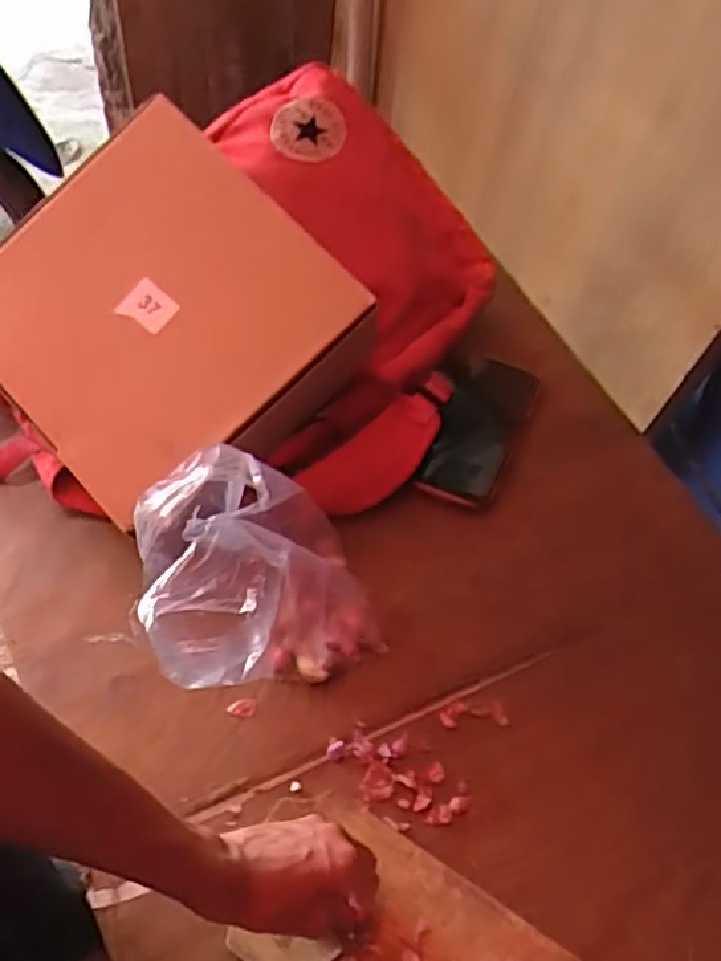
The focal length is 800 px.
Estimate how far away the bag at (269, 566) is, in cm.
57.1
